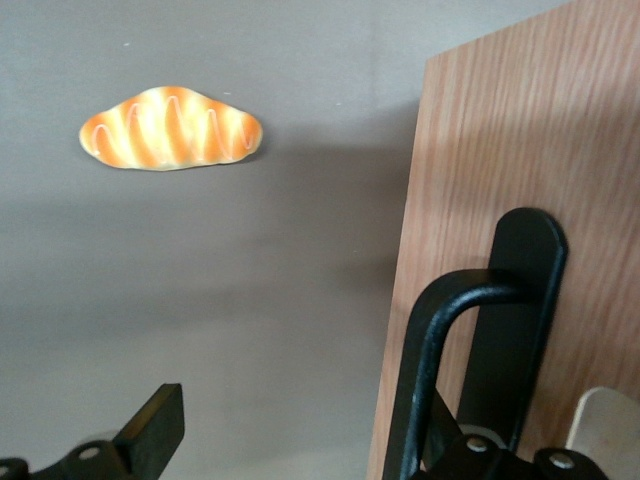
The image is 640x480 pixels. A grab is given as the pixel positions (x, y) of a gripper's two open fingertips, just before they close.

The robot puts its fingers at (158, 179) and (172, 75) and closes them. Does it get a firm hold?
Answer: Yes

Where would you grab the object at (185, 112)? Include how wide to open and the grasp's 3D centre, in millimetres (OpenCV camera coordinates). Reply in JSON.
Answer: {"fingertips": [[169, 74], [185, 179]], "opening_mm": 83, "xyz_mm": [-119, -95, 315]}

